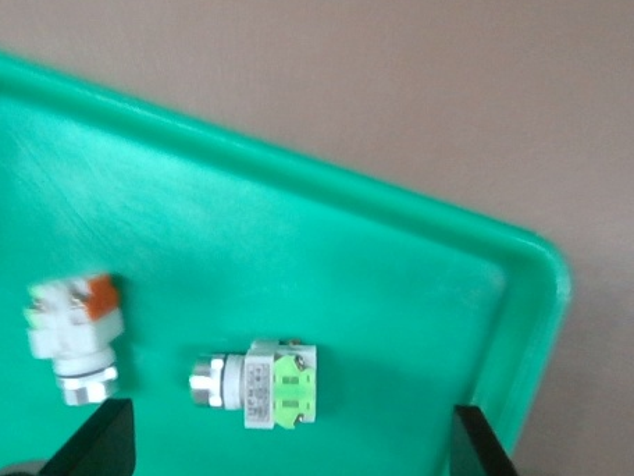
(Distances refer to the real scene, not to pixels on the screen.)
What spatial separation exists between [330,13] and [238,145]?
87 mm

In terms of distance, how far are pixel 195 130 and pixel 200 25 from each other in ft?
0.208

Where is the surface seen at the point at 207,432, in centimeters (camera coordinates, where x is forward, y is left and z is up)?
(29.8, 6.0, -10.7)

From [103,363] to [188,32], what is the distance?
6.77 inches

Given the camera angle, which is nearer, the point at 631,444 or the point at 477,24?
the point at 477,24

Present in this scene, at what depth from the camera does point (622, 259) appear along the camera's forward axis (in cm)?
28.4

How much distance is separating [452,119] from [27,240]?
0.766 feet

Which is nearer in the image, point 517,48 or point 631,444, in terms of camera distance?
point 517,48

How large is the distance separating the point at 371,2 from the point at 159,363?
22.1 centimetres

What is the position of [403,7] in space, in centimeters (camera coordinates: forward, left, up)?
(27.3, -4.5, 11.8)

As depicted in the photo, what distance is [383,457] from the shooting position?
0.297 meters

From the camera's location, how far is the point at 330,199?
0.277m

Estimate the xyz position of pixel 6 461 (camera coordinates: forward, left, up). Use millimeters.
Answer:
(302, 173, -124)

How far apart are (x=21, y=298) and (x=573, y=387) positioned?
30.3 centimetres

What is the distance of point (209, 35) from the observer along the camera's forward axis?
0.276m

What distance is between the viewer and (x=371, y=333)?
28.9 centimetres

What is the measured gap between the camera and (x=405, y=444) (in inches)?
11.64

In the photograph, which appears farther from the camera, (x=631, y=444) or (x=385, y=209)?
(x=631, y=444)

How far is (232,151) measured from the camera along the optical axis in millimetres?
257

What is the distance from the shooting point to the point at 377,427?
0.295 m

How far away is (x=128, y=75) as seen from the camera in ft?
0.915
